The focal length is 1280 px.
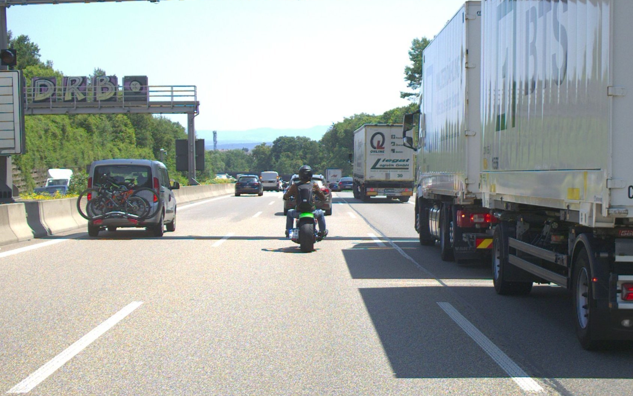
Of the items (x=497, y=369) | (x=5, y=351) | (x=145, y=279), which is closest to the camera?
(x=497, y=369)

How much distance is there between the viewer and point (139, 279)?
1819cm

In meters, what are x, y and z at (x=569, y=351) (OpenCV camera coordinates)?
(2.17, 1.31, 11.03)

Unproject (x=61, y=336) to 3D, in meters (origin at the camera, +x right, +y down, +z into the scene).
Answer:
(-2.35, 1.26, 11.85)

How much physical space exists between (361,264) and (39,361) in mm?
11798

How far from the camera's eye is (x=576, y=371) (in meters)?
10.0

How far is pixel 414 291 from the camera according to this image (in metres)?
16.6

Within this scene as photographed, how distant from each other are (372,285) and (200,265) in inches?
171

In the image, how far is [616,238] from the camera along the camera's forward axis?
983 cm

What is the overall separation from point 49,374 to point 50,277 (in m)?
9.25

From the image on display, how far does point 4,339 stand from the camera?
38.3 ft

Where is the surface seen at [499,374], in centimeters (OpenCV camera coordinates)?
(139, 133, 977)

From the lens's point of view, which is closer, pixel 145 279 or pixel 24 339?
pixel 24 339

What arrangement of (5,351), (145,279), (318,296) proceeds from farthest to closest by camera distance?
(145,279) > (318,296) > (5,351)

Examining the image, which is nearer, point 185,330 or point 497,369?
point 497,369

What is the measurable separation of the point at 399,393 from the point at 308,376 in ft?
3.27

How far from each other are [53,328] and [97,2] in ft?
62.8

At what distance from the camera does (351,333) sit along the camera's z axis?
12230 millimetres

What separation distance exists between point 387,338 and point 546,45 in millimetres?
3395

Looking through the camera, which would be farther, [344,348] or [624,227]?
[344,348]

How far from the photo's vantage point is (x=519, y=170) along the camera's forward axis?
47.7 feet

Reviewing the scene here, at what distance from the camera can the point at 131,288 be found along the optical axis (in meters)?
16.9

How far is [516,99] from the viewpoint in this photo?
15.0 m
